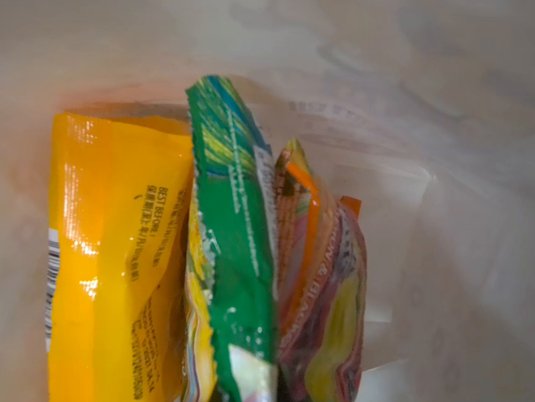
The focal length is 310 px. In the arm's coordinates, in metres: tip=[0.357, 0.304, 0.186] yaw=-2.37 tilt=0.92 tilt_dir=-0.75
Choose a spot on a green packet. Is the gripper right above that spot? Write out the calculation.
Green packet: at (231, 257)
Going straight down, the gripper lands at: (247, 373)
Gap right in the image ≈ -0.001 m
Gap up in the image ≈ 0.023 m
Image right, in the arm's axes = (cos(yaw), sin(yaw)) = (cos(-2.37), sin(-2.37)) = (-0.717, -0.697)
Image up, in the arm's axes = (-sin(yaw), cos(yaw)) = (0.697, -0.717)
Move = gap right × image right + gap up × image up = -0.001 × (-0.717, -0.697) + 0.023 × (0.697, -0.717) = (0.017, -0.016) m
Goal = tip + move = (0.357, 0.304) + (0.017, -0.016) = (0.374, 0.288) m
Length of the move = √(0.017² + (-0.016)²) = 0.023 m
Lined up (within 0.02 m)? 0.023 ≥ 0.02, so no
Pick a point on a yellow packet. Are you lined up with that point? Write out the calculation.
Yellow packet: at (123, 162)
Going straight down, the gripper lands at: (247, 373)
Gap right in the image ≈ -0.045 m
Gap up in the image ≈ 0.065 m
Image right, in the arm's axes = (cos(yaw), sin(yaw)) = (cos(-2.37), sin(-2.37)) = (-0.717, -0.697)
Image up, in the arm's axes = (-sin(yaw), cos(yaw)) = (0.697, -0.717)
Move = gap right × image right + gap up × image up = -0.045 × (-0.717, -0.697) + 0.065 × (0.697, -0.717) = (0.078, -0.015) m
Goal = tip + move = (0.357, 0.304) + (0.078, -0.015) = (0.435, 0.289) m
Length of the move = √(0.078² + (-0.015)²) = 0.079 m
Lined up (within 0.02 m)? 0.079 ≥ 0.02, so no
